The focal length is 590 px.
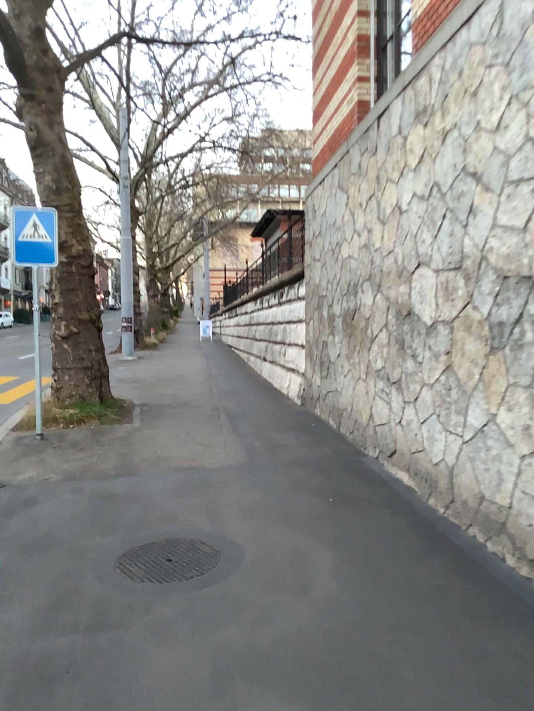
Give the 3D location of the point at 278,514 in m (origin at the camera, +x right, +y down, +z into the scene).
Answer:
(0.09, 1.28, 4.53)

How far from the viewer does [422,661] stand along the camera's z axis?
2.62 metres

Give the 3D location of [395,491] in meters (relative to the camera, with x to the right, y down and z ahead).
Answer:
(1.10, 1.22, 4.98)

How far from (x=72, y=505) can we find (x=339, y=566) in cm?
235

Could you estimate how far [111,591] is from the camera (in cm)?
336

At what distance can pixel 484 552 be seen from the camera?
3.69m

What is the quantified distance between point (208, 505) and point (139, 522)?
0.61 metres

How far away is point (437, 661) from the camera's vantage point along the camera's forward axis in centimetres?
261

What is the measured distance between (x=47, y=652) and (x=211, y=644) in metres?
0.77

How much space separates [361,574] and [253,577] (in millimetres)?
642

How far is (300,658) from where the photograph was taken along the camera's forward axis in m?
2.67

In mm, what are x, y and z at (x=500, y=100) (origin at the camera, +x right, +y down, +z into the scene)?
(1439, -1521, 3602)

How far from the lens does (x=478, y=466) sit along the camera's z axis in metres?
4.00

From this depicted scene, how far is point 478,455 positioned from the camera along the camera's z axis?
4004 millimetres

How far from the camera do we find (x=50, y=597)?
3309 mm

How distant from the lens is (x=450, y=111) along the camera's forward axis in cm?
436
